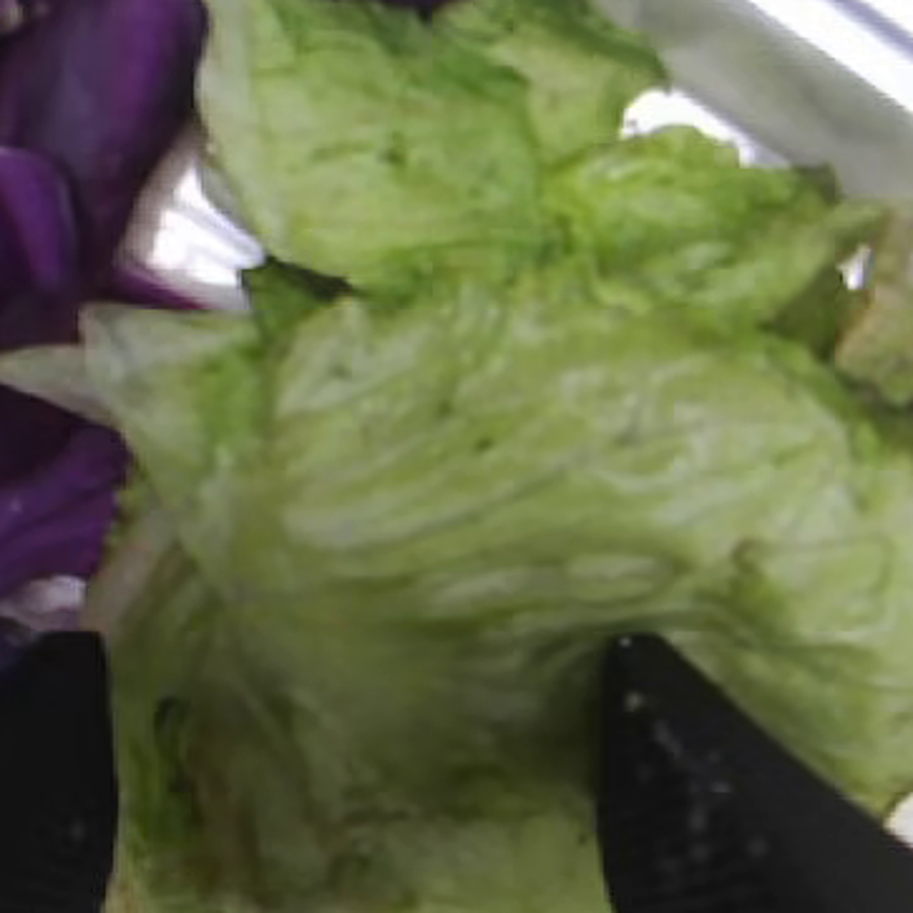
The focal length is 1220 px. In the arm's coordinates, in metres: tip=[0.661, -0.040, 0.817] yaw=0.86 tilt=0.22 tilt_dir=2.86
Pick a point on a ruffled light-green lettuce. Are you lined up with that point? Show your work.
Ruffled light-green lettuce: pixel (552, 559)
Where the gripper would land: (357, 731)
Error right in the picture ≈ 0.018 m
Error up in the picture ≈ 0.018 m
Picture right, in the arm's axes = (cos(yaw), sin(yaw)) = (cos(0.86), sin(0.86)) = (0.652, 0.758)
Picture up, in the arm's axes = (-sin(yaw), cos(yaw)) = (-0.758, 0.652)
Move = error right × picture right + error up × picture up = 0.018 × (0.652, 0.758) + 0.018 × (-0.758, 0.652) = (-0.002, 0.025) m
Goal = tip + move = (0.661, -0.040) + (-0.002, 0.025) = (0.659, -0.015) m
Distance to move = √((-0.002)² + 0.025²) = 0.025 m
Lined up (within 0.02 m)? 0.025 ≥ 0.02, so no
